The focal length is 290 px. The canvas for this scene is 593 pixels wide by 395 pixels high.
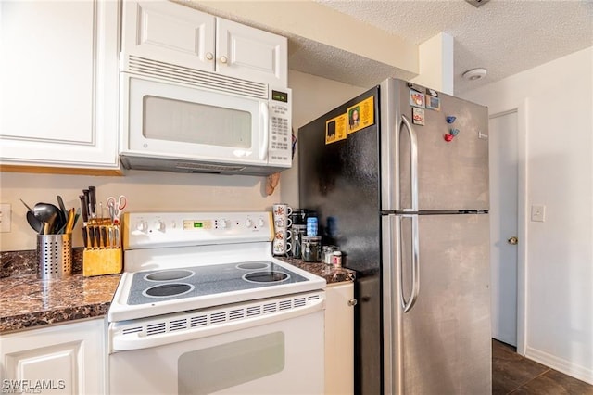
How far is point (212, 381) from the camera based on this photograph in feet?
3.37

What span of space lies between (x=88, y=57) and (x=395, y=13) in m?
1.58

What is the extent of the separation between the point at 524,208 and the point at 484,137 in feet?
4.06

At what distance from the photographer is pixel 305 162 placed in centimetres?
195

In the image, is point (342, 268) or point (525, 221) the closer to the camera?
point (342, 268)

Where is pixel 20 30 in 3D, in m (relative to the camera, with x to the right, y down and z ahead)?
(-1.04, -0.63, 1.09)

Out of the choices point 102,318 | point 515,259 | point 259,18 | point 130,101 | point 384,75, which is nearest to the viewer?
point 102,318

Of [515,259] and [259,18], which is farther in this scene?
[515,259]

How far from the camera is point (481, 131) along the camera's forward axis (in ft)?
4.95

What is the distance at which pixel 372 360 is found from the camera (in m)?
1.34

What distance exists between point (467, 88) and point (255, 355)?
115 inches

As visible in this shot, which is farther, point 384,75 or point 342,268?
point 384,75

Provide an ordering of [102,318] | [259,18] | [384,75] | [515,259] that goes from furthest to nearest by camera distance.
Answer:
[515,259] → [384,75] → [259,18] → [102,318]

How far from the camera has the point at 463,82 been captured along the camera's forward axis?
257cm

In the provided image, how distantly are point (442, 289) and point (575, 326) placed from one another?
5.02 feet

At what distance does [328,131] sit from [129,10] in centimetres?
109

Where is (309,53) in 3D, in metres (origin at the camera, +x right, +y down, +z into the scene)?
(0.08, -0.88, 1.75)

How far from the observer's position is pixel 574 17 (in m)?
1.69

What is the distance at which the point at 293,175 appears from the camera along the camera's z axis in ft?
6.65

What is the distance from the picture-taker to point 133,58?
3.97ft

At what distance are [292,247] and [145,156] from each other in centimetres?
97

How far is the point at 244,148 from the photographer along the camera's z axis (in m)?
1.42

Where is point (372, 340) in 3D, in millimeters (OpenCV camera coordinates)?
(355, 665, 1337)
